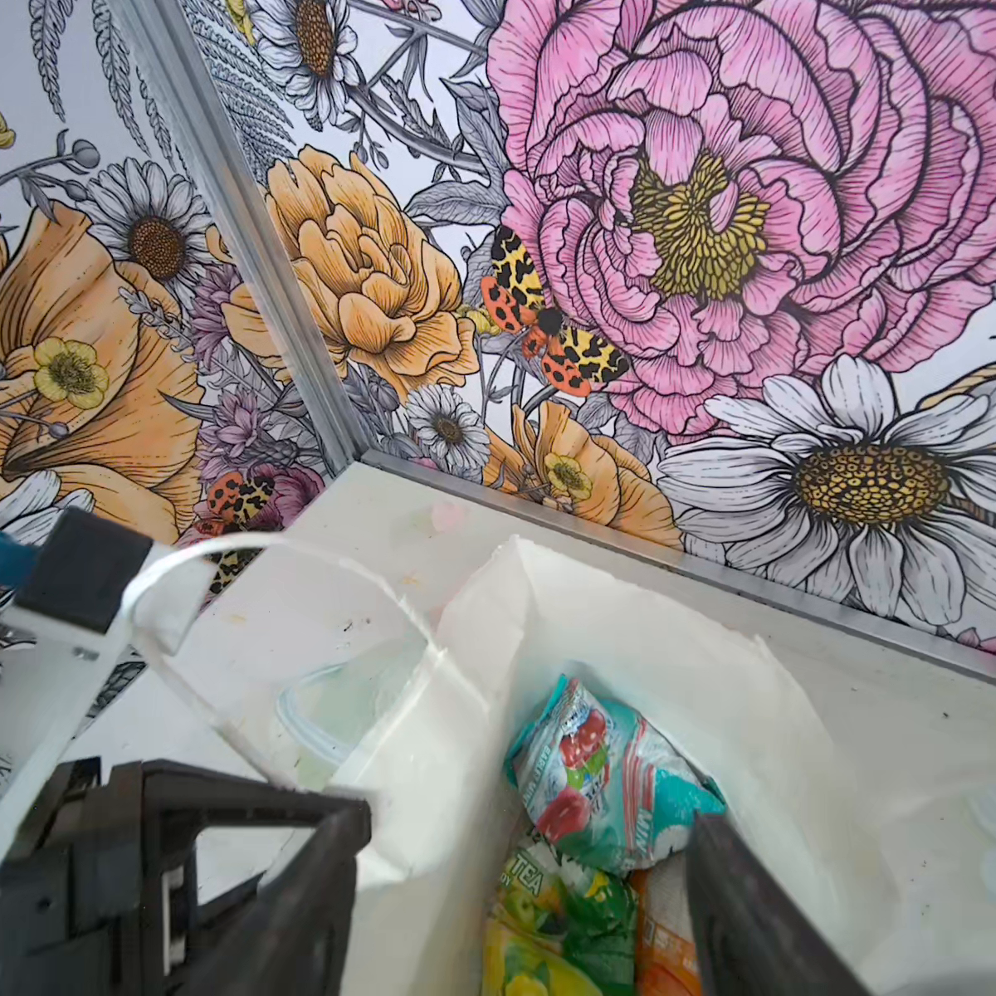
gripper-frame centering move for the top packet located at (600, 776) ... 1.9 inches right and 6.9 inches down
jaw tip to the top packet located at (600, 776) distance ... 9.7 inches
